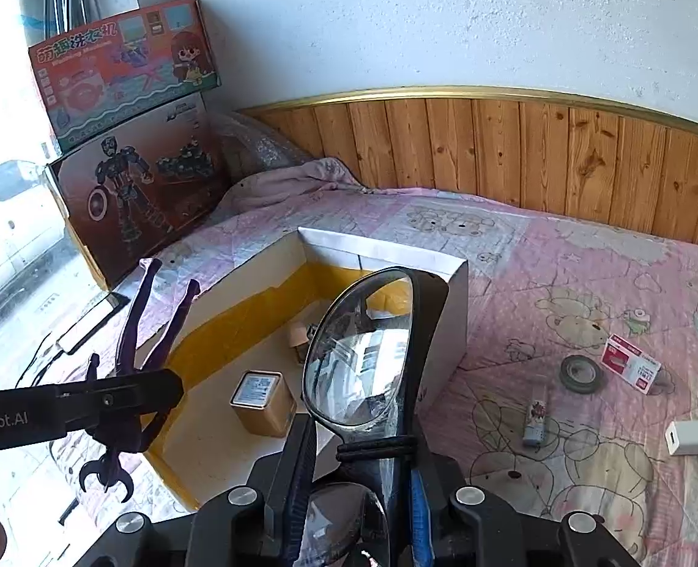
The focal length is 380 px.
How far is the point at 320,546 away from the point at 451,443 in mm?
254

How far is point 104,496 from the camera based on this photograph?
308mm

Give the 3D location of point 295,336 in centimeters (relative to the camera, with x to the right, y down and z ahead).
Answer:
(-6.1, 5.9, 42.3)

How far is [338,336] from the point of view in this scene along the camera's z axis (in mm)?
146

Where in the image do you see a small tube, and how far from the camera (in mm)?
(535, 415), 306 mm

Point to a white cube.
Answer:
[685, 438]

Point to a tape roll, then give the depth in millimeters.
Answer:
[580,372], 335 millimeters

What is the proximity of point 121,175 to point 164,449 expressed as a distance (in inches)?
25.44

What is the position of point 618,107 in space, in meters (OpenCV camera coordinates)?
(0.445, -0.315, 0.464)

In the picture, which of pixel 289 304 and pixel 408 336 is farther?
pixel 289 304

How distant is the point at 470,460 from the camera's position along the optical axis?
0.293 meters

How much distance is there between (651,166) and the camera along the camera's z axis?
1.560ft

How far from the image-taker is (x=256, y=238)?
2.472ft

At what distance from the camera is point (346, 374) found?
0.133m

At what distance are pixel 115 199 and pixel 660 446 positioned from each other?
1.007 m

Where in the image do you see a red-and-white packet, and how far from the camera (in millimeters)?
[631,364], 304 millimeters

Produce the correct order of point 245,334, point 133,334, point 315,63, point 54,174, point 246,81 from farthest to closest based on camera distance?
point 246,81 > point 315,63 > point 54,174 > point 245,334 > point 133,334

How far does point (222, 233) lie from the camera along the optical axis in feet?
2.562

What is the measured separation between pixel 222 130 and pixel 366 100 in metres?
0.404

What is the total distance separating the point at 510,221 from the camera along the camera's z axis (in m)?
0.631

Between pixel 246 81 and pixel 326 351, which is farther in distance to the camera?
pixel 246 81
